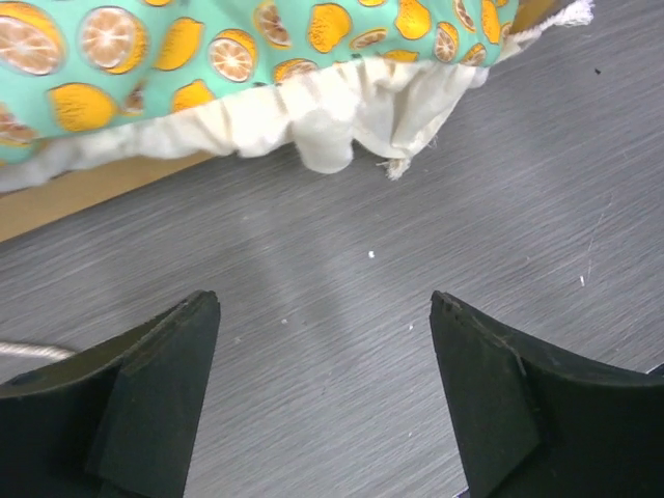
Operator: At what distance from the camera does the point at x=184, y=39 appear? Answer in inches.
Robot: Roughly 5.9 inches.
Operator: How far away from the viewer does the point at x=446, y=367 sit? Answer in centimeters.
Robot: Roughly 13.0 centimeters.
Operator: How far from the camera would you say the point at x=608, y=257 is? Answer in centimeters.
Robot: Roughly 34.8 centimeters.
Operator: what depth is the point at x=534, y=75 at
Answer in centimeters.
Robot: Roughly 35.2 centimeters.
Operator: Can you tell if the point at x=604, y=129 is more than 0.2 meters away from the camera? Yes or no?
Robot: Yes.
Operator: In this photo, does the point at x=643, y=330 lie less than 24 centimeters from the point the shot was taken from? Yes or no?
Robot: No.
